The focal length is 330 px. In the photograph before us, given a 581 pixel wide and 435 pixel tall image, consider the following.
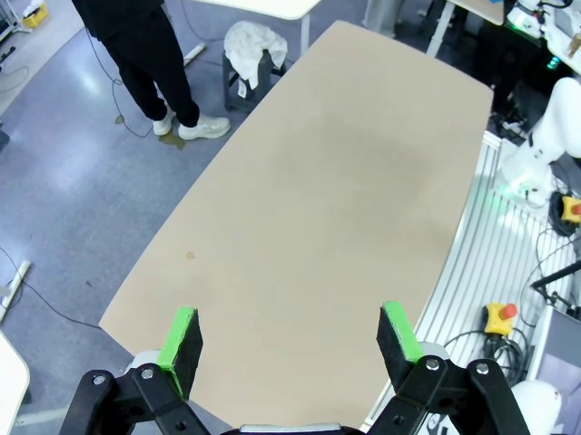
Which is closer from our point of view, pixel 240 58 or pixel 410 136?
pixel 410 136

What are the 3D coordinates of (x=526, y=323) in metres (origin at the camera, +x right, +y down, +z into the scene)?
(0.698, 0.296, 0.761)

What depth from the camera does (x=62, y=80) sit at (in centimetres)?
221.2

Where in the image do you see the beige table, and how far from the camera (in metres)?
(318, 199), 0.751 metres

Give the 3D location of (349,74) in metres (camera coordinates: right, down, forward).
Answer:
(0.179, -0.445, 0.903)

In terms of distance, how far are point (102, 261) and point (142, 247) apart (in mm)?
268

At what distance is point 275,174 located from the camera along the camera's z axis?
2.545ft

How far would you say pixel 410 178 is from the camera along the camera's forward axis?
30.34 inches

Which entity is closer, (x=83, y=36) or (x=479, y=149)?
(x=479, y=149)

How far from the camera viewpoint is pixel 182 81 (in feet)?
4.787

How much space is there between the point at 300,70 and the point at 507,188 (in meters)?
0.760

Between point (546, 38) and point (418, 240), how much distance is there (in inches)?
68.80

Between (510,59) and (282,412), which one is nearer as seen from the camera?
(282,412)

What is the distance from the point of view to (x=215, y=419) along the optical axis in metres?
1.324

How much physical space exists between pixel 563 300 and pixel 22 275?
8.628 feet

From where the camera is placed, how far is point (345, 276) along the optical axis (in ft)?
2.247

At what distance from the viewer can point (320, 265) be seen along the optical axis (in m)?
0.694

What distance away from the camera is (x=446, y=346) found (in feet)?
2.458
